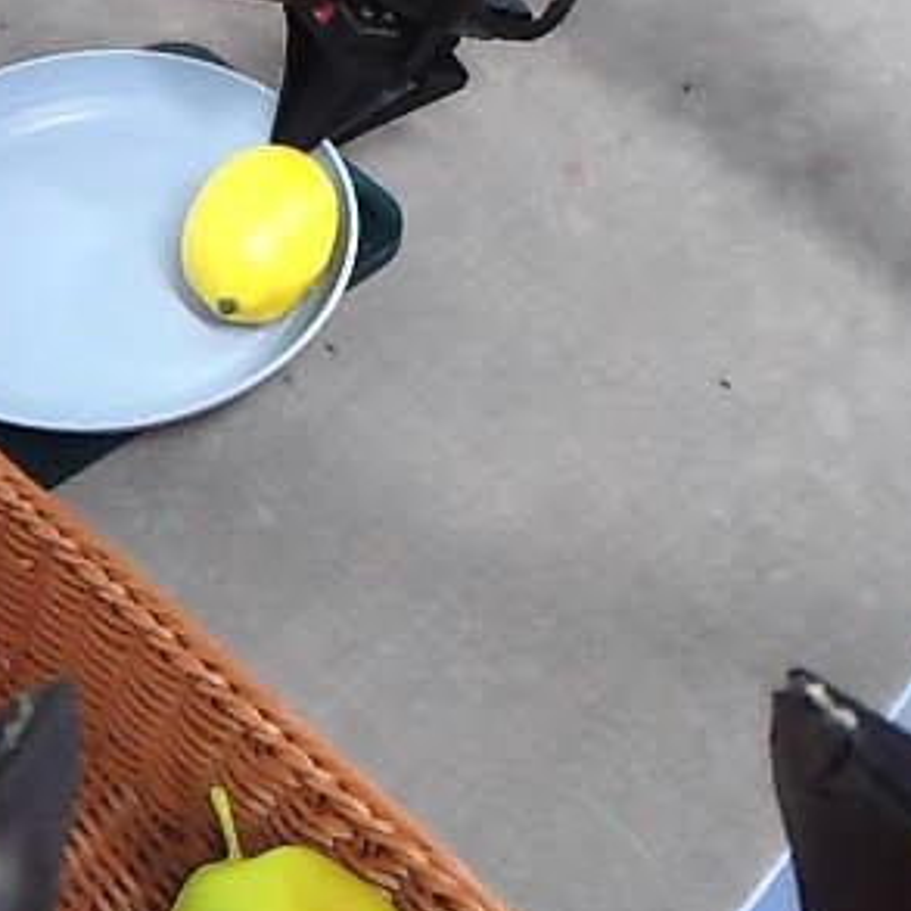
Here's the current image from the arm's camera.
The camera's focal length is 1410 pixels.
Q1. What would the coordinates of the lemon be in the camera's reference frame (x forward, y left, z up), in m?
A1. 0.545, 0.066, 0.080

